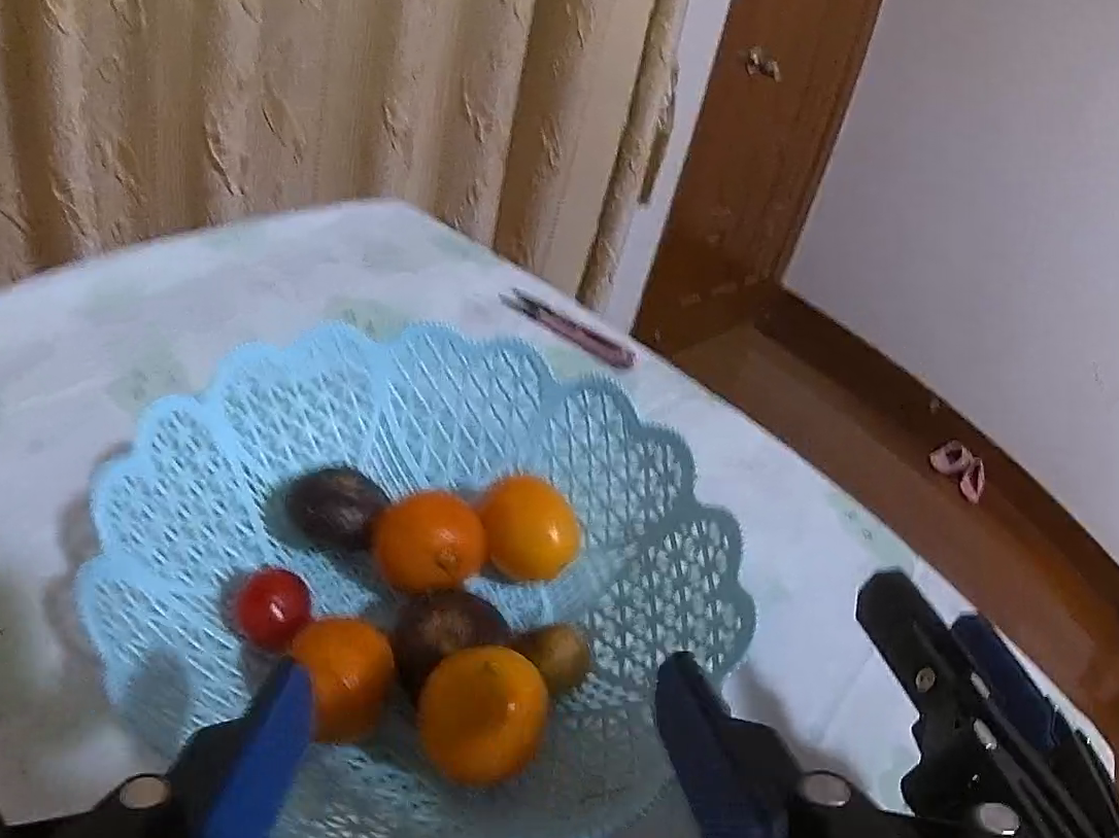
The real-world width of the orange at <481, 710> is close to 35 millimetres.
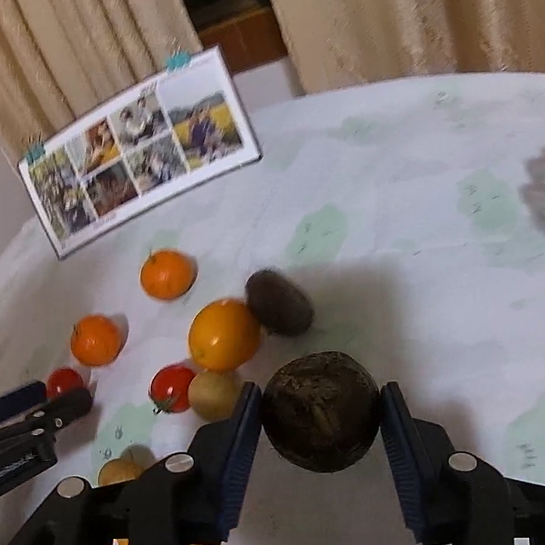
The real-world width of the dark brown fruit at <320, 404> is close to 39 millimetres.
